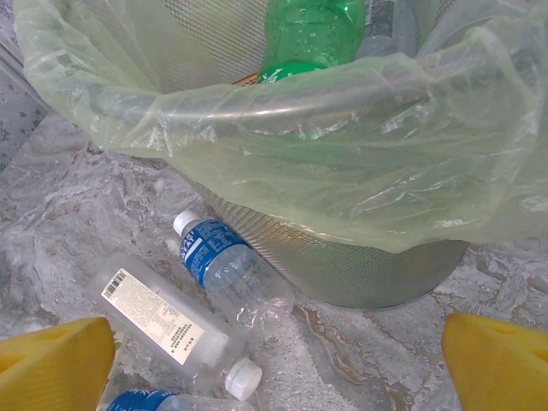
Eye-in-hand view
Using only one horizontal arrow key, which one, left or right, walks a crosshair from the green bottle seen at x=308, y=35 onto the blue-labelled bottle seen at x=223, y=266? Answer in JSON.

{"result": "left"}

A time-of-flight sensor at the camera times light round trips. Which gives the longer round trip: the green bottle seen at x=308, y=35 or the blue-labelled bottle seen at x=223, y=266? Answer in JSON.

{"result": "the blue-labelled bottle"}

Sweeping the gripper from the image's right edge toward its left edge, which object does it meet first, the green bottle seen at x=308, y=35 or the blue-labelled bottle seen at x=223, y=266? Answer in JSON.

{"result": "the green bottle"}

Reading the image from its top edge downward, does the blue-labelled bottle seen at x=223, y=266 come before the green bottle seen at x=308, y=35? Answer in JSON.

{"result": "no"}

